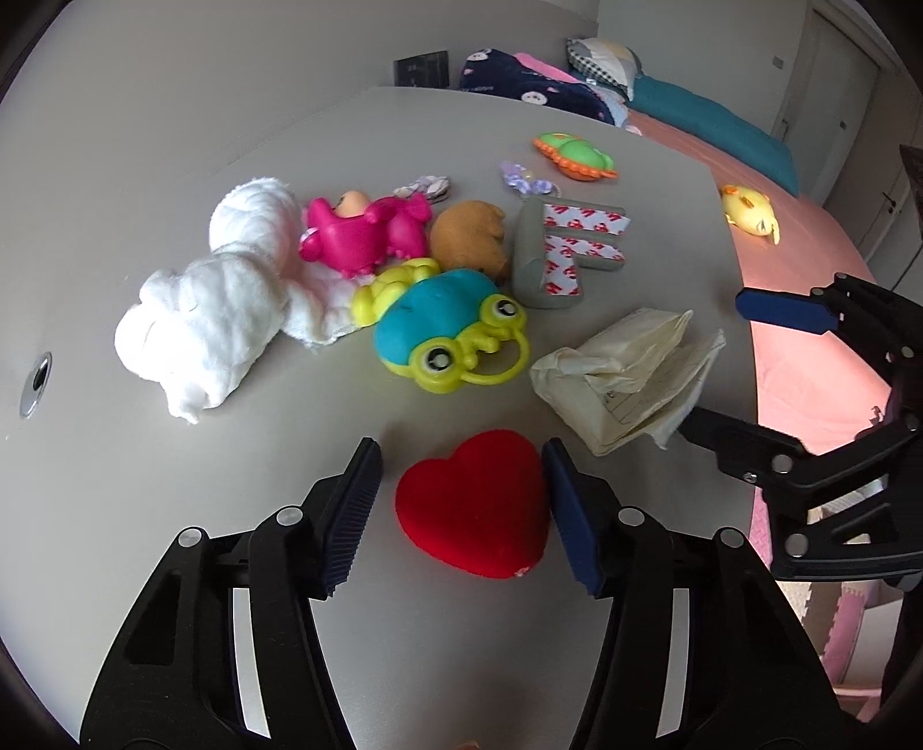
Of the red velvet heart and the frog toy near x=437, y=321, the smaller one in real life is the red velvet heart.
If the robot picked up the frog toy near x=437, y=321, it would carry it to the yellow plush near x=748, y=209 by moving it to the right in the frame.
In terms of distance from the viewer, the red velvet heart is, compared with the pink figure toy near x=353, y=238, closer.
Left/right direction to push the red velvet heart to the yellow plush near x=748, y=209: right.
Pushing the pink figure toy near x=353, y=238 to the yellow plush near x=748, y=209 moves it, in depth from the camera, farther
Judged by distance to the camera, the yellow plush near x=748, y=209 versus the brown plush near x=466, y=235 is farther.
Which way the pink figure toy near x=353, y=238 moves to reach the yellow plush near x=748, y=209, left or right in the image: right.
